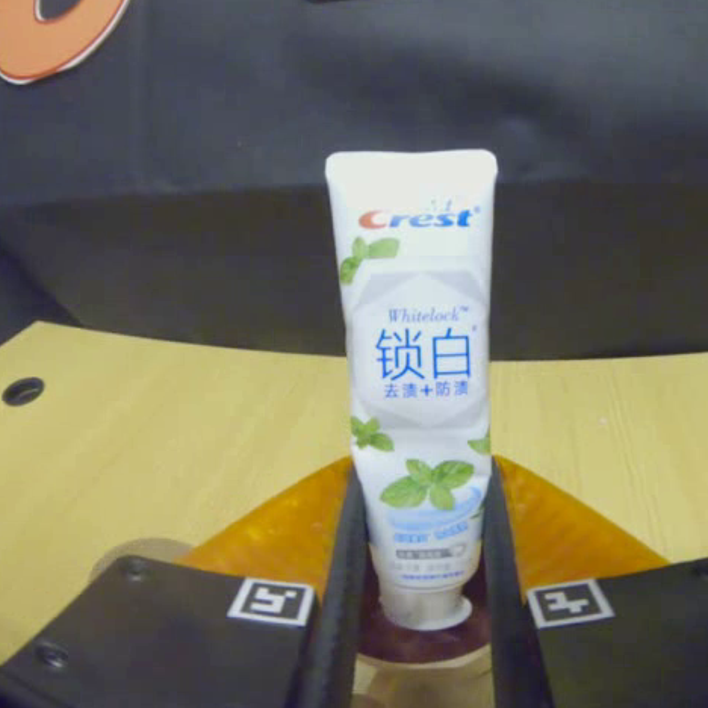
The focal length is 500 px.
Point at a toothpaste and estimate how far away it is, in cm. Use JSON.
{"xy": [419, 365], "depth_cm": 11.4}
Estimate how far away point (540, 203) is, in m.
0.389
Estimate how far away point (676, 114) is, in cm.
32.7
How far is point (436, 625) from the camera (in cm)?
12.5
